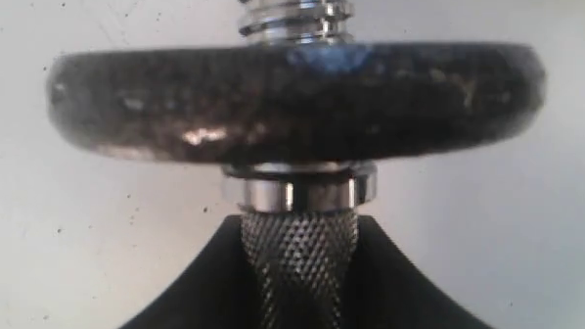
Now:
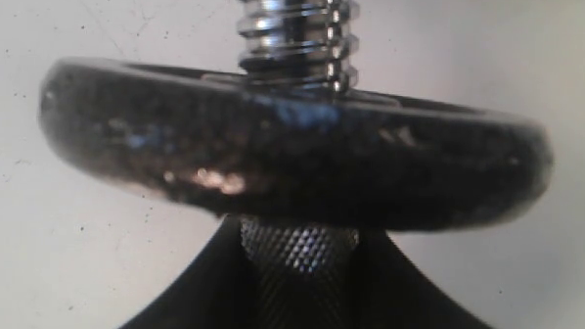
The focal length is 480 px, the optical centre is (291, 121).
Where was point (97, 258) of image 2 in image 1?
[76, 263]
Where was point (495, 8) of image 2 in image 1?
out of view
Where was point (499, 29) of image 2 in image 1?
[523, 22]
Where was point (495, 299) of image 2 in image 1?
[507, 312]
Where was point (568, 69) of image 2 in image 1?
out of view
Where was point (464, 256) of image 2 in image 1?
[475, 266]
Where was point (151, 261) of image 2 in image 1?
[136, 268]
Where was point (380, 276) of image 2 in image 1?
on the gripper
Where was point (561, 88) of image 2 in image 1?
out of view
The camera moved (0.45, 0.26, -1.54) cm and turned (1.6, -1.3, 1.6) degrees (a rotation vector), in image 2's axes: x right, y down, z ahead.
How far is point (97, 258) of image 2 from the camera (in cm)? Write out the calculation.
In image 1: (76, 263)
Lens distortion: small
Without the rotation = (76, 263) rotated by (-1.6, 1.3, -1.6) degrees = (91, 282)
Shift in y = 282 - 258 = 24 px
Pixels from centre = 282 - 121 = 161 px
Depth = (focal length × move down - pixels from centre × move ahead) / shift = (480 × 0.26 - 161 × (-1.54)) / 24 = (124.8 - (-247.94)) / 24 = 372.74 / 24 = 15.5 cm
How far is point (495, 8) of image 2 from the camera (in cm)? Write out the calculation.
In image 1: out of view, so can't triangulate
Estimated depth ≈ 18.0 cm
